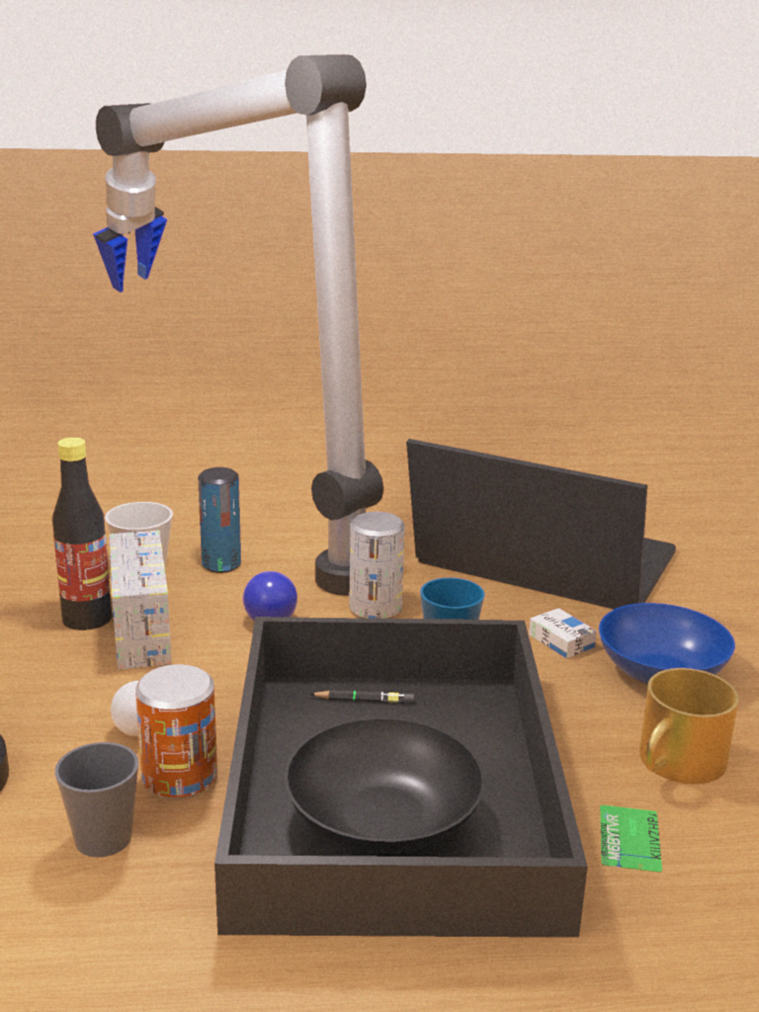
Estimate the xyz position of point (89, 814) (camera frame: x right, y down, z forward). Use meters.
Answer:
(-0.253, 0.269, 1.025)

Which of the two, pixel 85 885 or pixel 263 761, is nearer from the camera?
pixel 85 885

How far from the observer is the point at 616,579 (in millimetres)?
1464

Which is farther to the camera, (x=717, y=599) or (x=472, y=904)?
(x=717, y=599)

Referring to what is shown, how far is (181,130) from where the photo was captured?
146.1cm

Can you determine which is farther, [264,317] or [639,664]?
[264,317]

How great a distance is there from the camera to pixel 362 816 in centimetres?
110.2

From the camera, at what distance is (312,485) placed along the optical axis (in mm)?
1486

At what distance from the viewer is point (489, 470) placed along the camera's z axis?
4.771ft

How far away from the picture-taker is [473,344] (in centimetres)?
258.0

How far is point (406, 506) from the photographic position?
177.4 centimetres

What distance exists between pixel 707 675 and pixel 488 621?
0.24 meters

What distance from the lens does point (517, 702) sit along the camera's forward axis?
129.1 centimetres

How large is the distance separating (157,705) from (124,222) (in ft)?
2.57

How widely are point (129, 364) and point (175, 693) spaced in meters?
1.41

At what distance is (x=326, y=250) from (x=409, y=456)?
0.29m

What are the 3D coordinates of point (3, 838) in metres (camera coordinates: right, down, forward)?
(-0.343, 0.304, 1.073)

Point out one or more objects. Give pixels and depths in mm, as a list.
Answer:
- can (219, 519): 1526 mm
- bottle (80, 544): 1371 mm
